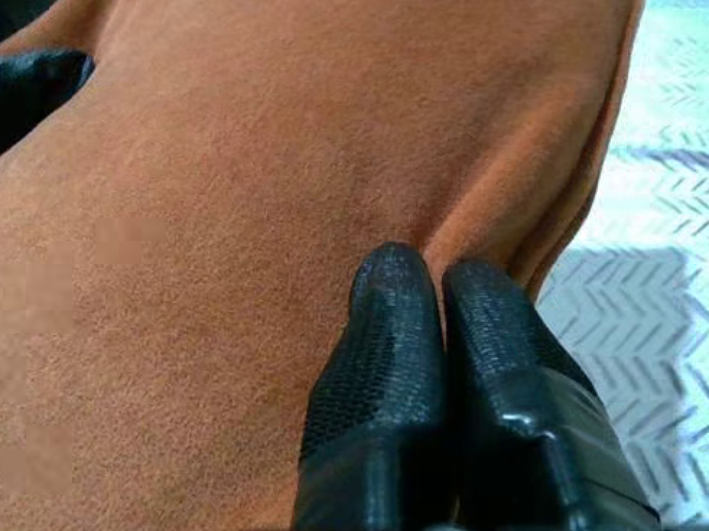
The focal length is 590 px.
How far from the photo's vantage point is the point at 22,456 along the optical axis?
105 mm

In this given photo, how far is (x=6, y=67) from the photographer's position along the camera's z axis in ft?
0.51

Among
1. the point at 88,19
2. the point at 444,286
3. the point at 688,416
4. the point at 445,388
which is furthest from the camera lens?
the point at 688,416

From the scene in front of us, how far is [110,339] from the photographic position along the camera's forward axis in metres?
0.11

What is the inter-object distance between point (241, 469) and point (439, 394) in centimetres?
4.2

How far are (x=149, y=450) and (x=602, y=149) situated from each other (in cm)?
10.7

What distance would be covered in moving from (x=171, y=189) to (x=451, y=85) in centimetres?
6.0

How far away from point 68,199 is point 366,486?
92 millimetres

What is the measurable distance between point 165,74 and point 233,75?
0.081 feet

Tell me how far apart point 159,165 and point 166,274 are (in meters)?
0.02

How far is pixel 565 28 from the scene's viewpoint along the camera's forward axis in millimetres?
124

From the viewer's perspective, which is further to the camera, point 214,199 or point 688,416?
point 688,416

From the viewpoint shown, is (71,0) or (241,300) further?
(71,0)

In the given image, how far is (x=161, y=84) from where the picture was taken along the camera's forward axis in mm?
131

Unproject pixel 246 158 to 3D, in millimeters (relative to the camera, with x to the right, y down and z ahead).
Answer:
(-21, -21, 114)

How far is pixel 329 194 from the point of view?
0.11 metres

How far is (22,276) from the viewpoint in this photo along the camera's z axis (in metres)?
0.12

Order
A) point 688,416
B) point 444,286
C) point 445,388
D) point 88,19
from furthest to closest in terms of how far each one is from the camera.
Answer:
point 688,416, point 88,19, point 444,286, point 445,388

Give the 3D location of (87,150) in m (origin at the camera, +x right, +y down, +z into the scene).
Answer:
(-0.058, -0.025, 0.130)

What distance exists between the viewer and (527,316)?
0.07 meters

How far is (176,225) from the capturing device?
0.362 feet

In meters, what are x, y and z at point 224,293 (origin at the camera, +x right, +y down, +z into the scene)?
(-0.023, 0.005, 0.105)

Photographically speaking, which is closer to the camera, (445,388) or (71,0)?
(445,388)
